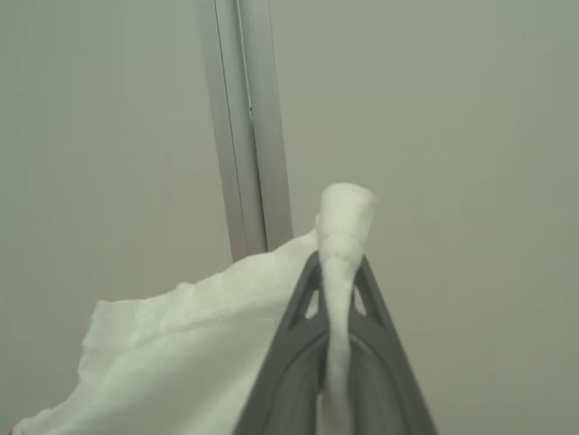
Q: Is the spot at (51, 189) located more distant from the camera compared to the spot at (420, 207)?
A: Yes
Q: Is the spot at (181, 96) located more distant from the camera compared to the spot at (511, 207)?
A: Yes
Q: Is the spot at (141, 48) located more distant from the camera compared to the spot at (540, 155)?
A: Yes
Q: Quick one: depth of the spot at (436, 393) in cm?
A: 44.6 centimetres
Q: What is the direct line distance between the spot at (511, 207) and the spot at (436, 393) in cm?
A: 21.3 centimetres
